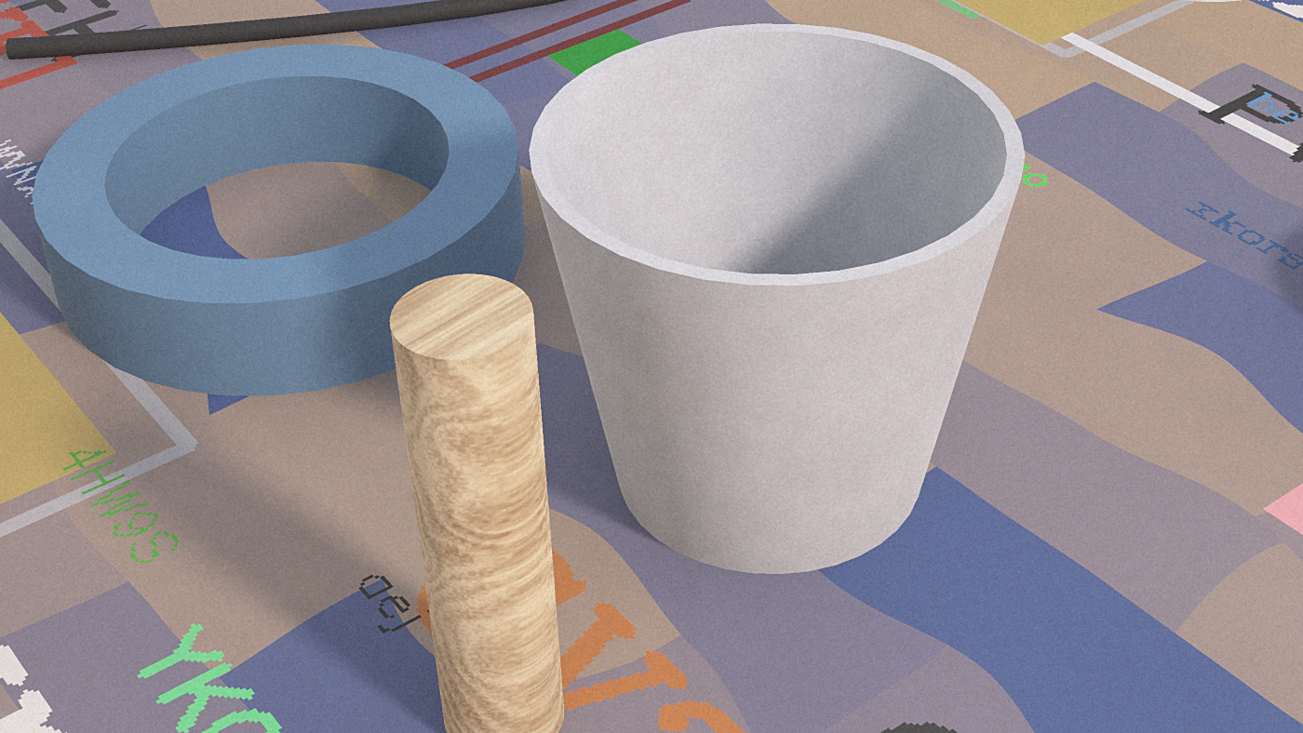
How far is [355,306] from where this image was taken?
391 millimetres

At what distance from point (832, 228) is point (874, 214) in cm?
1.0

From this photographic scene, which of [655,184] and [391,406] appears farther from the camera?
[391,406]

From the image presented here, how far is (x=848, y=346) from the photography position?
1.017 ft

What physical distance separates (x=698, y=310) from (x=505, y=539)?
48 mm

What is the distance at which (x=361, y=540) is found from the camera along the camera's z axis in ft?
1.193

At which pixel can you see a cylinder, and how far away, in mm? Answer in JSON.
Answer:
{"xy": [481, 500], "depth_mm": 284}

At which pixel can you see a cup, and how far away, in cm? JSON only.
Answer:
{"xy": [774, 365], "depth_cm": 31.1}

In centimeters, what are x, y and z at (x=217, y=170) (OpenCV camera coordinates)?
(-10.5, -4.7, 46.3)

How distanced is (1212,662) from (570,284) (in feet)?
0.426

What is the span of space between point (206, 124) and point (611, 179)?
0.455ft

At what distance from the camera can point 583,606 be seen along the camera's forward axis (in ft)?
1.144

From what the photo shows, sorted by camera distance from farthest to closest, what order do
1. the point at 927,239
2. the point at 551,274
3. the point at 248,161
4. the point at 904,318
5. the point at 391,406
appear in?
the point at 248,161 → the point at 551,274 → the point at 391,406 → the point at 927,239 → the point at 904,318

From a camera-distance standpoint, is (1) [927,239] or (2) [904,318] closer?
(2) [904,318]

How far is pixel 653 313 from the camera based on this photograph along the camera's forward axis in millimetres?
311

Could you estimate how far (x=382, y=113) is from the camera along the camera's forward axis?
1.498 feet

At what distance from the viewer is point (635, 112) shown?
0.360 metres

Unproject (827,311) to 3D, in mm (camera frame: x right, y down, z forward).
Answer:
(28, -9, 303)

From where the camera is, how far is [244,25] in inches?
20.31
